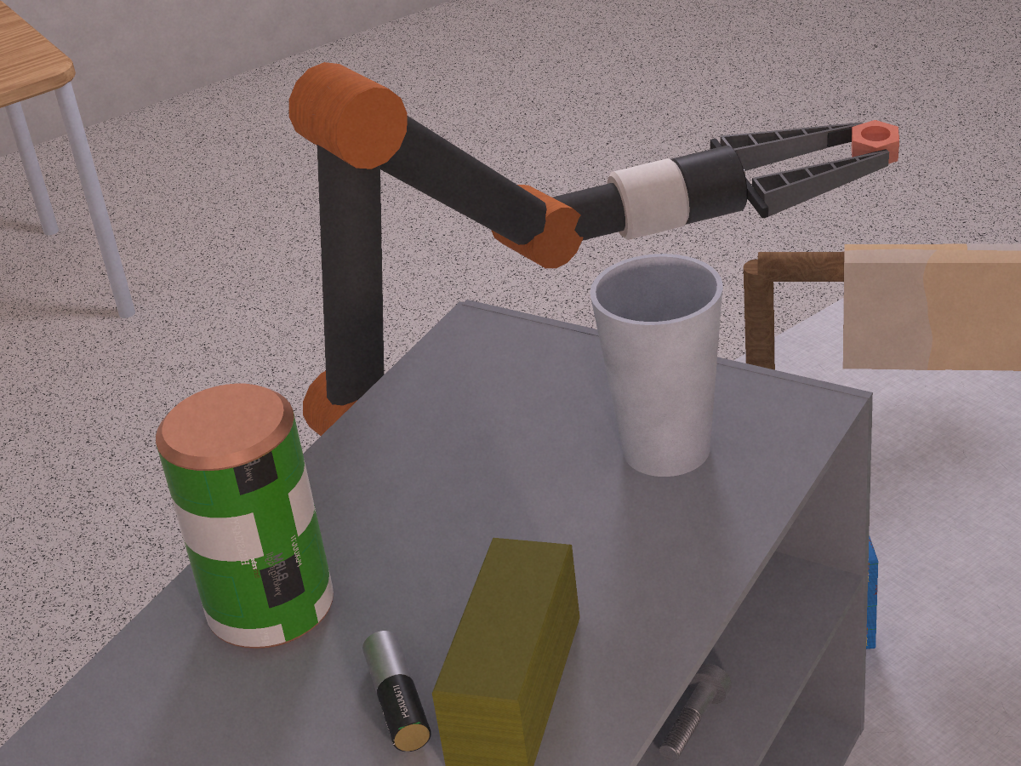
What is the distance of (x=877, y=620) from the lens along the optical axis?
1.188 metres

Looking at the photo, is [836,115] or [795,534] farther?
[836,115]

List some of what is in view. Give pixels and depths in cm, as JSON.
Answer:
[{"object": "nut", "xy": [875, 139], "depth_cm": 141.7}, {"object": "cup", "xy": [660, 357], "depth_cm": 85.0}]

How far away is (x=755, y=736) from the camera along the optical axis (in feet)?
3.036

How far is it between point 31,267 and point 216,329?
0.463m

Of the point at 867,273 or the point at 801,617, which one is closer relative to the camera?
the point at 801,617

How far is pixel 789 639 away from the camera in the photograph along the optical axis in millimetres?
984

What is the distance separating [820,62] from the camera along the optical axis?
3345 mm

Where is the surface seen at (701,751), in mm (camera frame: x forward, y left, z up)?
(921, -107, -205)

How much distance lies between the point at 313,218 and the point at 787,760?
82.65 inches

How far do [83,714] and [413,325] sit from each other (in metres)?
1.917

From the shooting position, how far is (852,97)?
3204 millimetres

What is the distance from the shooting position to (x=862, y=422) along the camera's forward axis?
37.63 inches

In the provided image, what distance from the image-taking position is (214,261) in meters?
2.943

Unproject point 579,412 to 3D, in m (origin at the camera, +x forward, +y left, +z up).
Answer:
(0.963, -0.040, -0.017)

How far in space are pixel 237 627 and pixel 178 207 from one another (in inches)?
94.71

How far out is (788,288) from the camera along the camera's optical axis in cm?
267.4

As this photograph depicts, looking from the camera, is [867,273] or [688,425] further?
[867,273]
